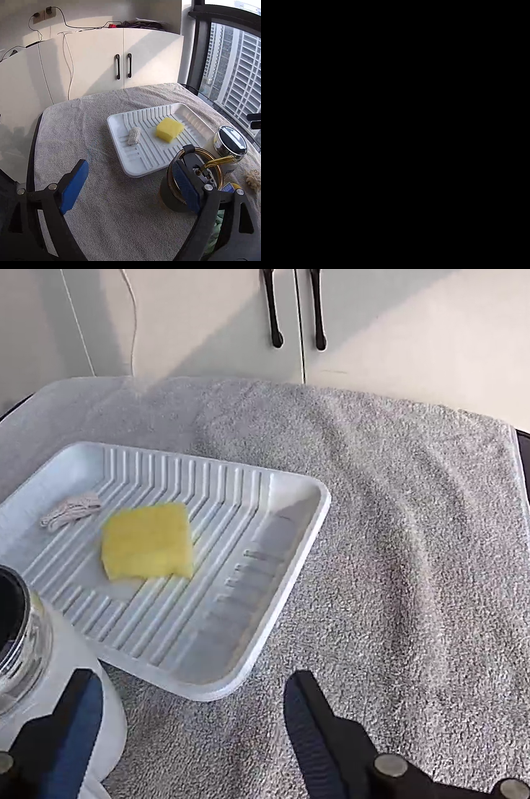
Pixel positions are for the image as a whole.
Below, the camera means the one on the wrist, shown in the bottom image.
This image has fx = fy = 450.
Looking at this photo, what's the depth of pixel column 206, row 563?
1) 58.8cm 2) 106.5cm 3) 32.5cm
3)
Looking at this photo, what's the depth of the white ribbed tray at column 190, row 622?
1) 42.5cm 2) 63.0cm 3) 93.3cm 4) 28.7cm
4)
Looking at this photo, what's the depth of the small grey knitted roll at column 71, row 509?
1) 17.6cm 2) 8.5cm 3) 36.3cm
3)
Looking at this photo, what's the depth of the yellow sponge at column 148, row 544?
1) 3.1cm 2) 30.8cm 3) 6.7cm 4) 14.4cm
2)
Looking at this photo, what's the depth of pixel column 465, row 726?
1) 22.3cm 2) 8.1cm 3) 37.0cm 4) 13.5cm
1)
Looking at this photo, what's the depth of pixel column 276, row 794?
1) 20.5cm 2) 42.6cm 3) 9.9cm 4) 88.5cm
1)
